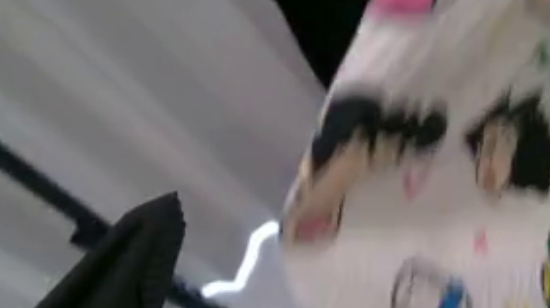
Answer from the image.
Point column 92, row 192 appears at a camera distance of 4.4 ft.
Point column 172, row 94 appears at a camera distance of 4.5 ft.
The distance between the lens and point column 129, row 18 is 4.2 ft.
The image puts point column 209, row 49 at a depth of 4.6 ft.
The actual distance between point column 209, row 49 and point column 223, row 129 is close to 0.6 ft.
